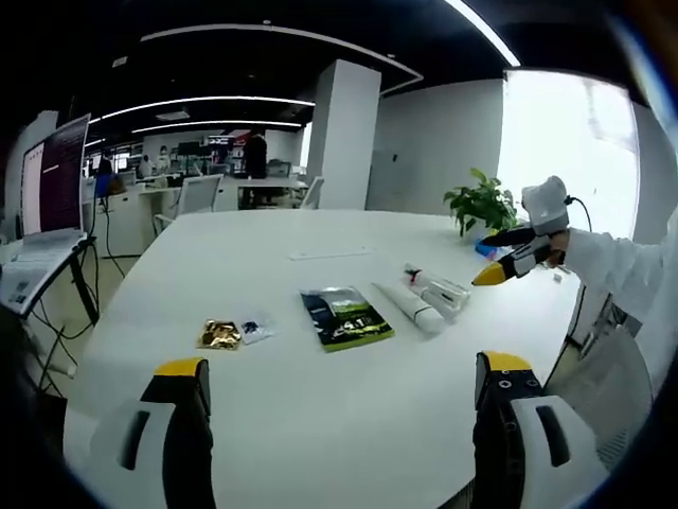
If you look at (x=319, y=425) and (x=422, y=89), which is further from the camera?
(x=422, y=89)

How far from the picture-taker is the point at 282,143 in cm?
552.0

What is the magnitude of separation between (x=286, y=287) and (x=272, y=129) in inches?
245.96

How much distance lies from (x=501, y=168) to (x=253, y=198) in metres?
3.351

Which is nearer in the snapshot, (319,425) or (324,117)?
(319,425)

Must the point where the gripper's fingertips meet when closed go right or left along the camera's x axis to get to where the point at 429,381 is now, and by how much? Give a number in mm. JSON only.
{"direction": "right", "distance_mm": 120}

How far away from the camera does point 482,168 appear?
219.6cm

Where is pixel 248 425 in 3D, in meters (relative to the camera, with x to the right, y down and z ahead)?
(-0.099, 0.180, 0.169)

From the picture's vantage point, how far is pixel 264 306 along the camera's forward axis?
0.372 m

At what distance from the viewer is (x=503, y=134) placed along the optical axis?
185.7 centimetres

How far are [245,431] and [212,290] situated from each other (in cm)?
29.8

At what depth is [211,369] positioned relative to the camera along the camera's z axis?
0.739 ft

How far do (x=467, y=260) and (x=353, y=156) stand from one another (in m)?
2.746

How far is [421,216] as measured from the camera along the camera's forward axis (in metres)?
1.377

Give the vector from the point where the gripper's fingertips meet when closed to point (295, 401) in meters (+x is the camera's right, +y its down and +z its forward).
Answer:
(-0.052, 0.118, 0.088)

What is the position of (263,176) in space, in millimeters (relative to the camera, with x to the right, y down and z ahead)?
(-1218, -1182, 3135)

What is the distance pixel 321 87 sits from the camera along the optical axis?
2857 mm

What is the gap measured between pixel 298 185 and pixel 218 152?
2.688 meters

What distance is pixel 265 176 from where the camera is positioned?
3.189 meters

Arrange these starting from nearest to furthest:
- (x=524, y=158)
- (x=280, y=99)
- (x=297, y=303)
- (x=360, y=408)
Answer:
1. (x=360, y=408)
2. (x=297, y=303)
3. (x=524, y=158)
4. (x=280, y=99)

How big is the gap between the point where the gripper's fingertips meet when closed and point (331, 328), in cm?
22.6

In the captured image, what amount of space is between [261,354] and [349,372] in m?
0.121

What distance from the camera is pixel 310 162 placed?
3.265 meters

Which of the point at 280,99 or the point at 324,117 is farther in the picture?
the point at 280,99

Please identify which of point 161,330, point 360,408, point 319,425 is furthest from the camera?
point 161,330

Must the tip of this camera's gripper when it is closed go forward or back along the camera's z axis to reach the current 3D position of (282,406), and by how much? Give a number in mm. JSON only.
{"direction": "forward", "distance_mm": 78}

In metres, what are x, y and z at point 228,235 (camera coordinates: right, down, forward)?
(-0.378, -0.060, 0.670)
